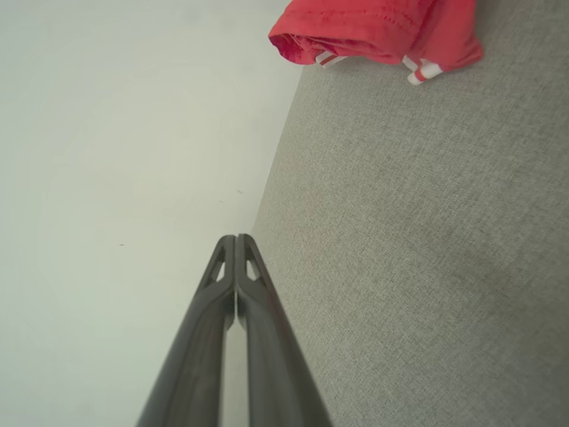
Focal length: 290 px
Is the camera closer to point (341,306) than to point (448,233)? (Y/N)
N

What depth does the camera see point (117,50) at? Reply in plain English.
The z-distance from the camera to point (117,50) is 50.2 centimeters.

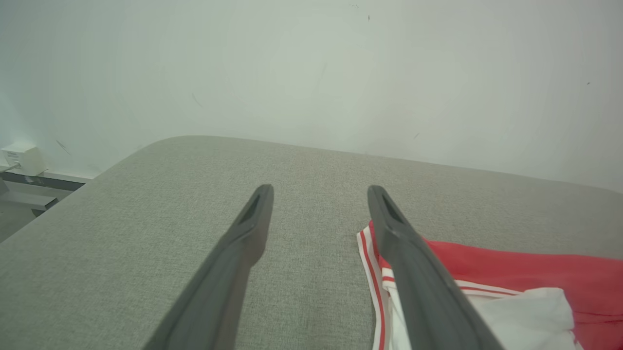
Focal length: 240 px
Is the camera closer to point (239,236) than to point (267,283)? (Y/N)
Y

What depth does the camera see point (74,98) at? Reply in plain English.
The z-distance from the camera to point (74,98) is 61.1 centimeters.

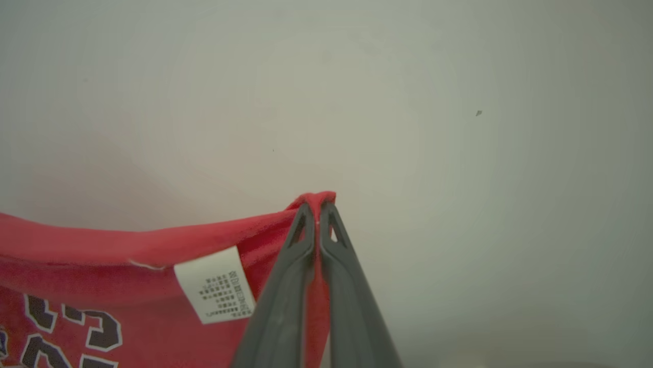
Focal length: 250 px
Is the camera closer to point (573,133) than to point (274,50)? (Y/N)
N

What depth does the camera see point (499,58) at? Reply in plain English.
The z-distance from the camera to point (499,58) is 26.2 centimeters.

